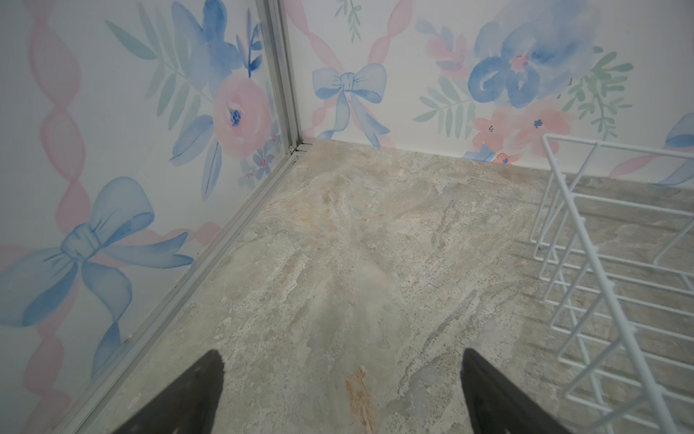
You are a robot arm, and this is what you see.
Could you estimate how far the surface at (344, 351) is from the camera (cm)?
22 cm.

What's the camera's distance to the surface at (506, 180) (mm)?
392 mm.

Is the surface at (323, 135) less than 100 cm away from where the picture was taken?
Yes.

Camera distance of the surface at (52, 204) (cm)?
20 cm.

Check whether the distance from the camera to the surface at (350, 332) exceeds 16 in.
No.

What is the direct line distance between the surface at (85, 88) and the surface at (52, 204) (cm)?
10 cm.

